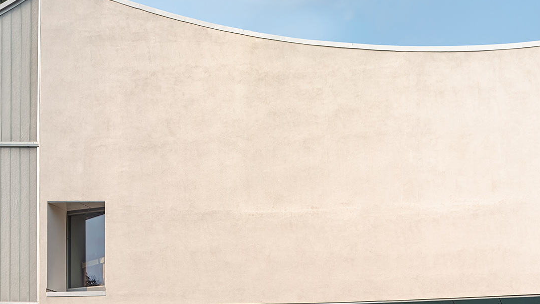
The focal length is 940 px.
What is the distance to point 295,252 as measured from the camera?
20.6 m

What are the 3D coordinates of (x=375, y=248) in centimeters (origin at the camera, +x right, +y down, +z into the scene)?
(227, 209, 2023)

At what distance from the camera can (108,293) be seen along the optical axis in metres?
21.1

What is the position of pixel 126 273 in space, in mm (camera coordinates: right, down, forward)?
(-3224, 2727, 21134)

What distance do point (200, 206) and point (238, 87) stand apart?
280 cm

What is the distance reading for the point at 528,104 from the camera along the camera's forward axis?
1993 centimetres

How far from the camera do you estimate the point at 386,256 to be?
66.0 ft

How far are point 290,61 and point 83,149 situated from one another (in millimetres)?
5132

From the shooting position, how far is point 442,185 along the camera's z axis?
20.1 metres

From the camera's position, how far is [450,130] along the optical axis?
20194mm

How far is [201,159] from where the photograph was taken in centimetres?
2129

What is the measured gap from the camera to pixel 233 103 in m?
21.4

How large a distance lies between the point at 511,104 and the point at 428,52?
2.12 m

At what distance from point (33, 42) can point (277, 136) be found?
6138 mm

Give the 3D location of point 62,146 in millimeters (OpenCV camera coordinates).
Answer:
(-4724, -102, 21666)

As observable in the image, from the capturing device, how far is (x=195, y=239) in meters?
21.1

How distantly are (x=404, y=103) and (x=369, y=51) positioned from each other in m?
1.40

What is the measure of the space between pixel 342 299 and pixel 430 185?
3.10 metres
